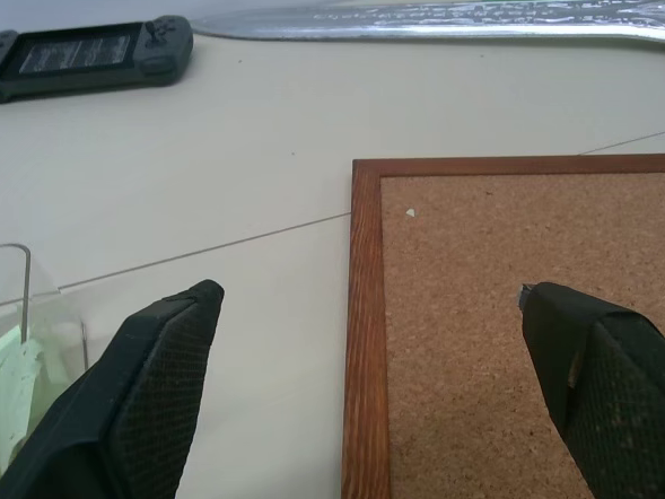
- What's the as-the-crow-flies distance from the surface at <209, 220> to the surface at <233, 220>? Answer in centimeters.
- 1.6 centimeters
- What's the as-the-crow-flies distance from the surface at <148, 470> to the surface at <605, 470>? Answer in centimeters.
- 7.0 centimeters
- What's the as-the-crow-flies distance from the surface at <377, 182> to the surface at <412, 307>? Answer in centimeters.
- 9.7 centimeters
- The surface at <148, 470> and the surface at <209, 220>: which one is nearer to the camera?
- The surface at <148, 470>
